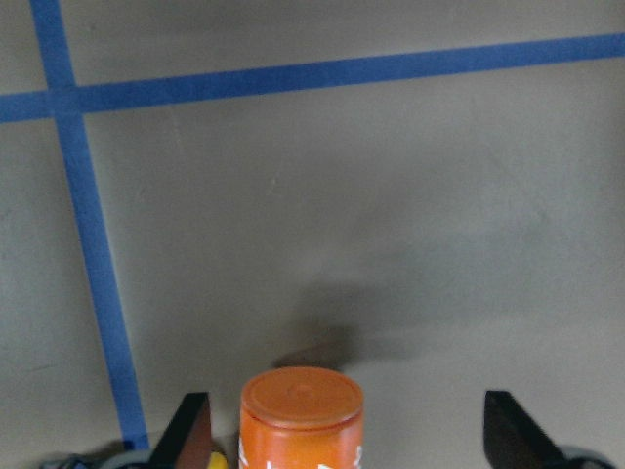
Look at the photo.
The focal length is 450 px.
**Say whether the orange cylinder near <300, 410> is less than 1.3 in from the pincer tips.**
yes

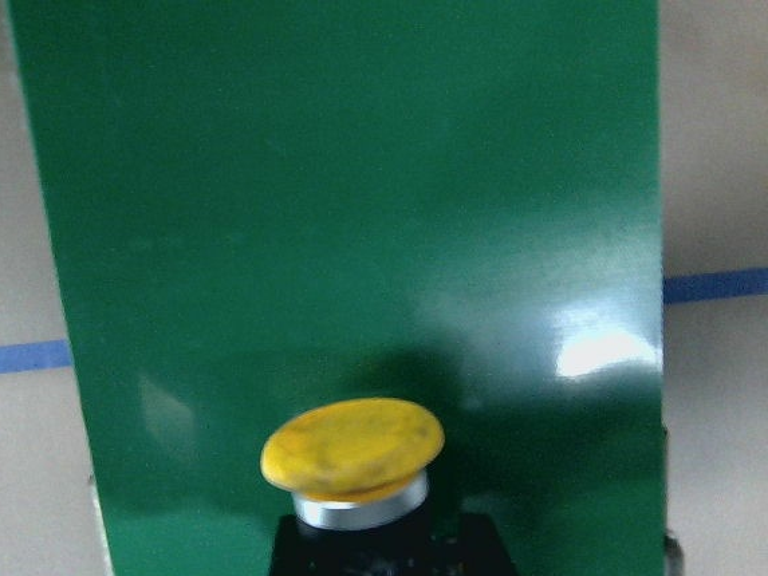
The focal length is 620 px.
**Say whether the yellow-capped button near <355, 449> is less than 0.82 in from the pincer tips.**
no

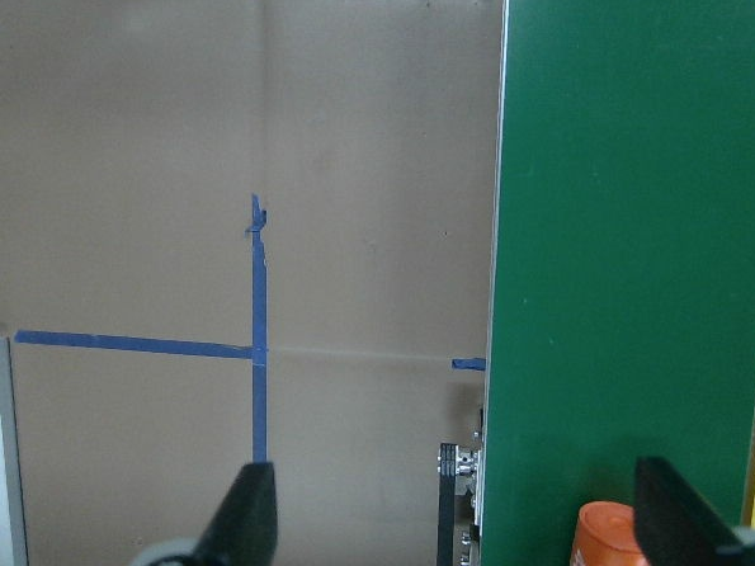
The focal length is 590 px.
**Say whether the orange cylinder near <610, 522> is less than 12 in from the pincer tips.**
yes

